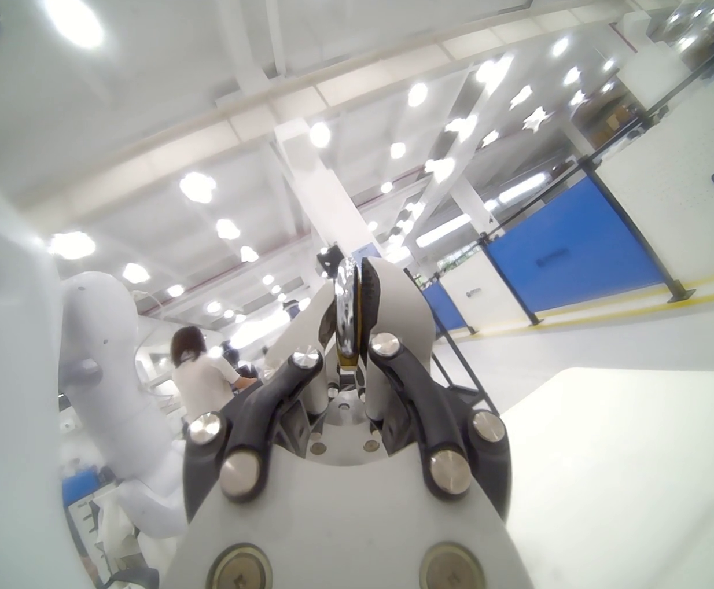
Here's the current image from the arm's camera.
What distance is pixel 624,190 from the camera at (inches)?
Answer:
70 in
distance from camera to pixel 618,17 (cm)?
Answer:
345 cm
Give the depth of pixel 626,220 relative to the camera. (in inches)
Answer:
74 in
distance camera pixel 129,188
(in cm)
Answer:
234 cm
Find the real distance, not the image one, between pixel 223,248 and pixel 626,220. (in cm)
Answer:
480 cm
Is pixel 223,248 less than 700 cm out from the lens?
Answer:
yes
